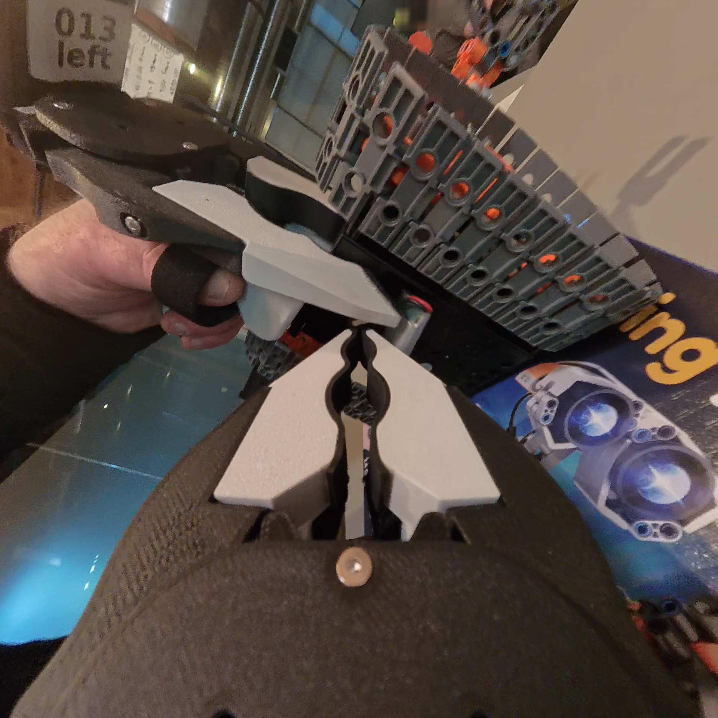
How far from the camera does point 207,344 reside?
0.633ft

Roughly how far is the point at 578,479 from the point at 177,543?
12.5 cm

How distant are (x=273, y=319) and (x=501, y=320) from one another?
0.329ft

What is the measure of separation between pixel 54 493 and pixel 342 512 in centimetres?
350.7

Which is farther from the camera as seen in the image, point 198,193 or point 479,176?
point 198,193

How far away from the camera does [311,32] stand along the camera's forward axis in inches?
192.30

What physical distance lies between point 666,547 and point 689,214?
7.28 inches

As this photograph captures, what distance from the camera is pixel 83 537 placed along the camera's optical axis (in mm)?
2438

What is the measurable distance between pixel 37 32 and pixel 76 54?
1.5 centimetres

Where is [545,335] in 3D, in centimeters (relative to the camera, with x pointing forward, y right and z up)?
(12.4, 7.7, 1.0)

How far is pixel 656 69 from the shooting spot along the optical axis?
23.0cm

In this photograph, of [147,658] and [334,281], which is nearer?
[147,658]

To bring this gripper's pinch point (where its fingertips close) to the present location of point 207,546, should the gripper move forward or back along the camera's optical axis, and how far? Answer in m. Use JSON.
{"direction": "back", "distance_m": 0.097}

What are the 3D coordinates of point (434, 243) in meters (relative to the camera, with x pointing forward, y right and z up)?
(0.102, 0.026, 0.039)

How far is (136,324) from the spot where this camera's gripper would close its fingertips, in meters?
0.140

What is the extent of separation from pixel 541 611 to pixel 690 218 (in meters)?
0.228

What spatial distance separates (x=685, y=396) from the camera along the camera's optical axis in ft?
0.310

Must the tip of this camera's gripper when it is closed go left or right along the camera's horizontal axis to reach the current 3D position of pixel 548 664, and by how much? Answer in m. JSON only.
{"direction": "right", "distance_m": 0.025}

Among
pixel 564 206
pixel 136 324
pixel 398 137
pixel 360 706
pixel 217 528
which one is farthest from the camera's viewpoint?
pixel 136 324

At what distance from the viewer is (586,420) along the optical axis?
116 mm

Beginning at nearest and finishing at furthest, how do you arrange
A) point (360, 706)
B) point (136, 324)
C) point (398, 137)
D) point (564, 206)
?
point (360, 706) → point (398, 137) → point (564, 206) → point (136, 324)

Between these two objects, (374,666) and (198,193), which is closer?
(374,666)

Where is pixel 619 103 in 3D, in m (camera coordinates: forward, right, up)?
(0.249, 0.216, 0.212)

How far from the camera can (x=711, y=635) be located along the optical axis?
71 mm

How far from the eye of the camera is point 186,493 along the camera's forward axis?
2.52 inches

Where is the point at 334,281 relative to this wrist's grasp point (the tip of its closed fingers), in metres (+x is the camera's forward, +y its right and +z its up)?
(-0.036, -0.010, 0.015)

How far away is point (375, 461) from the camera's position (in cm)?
7.3
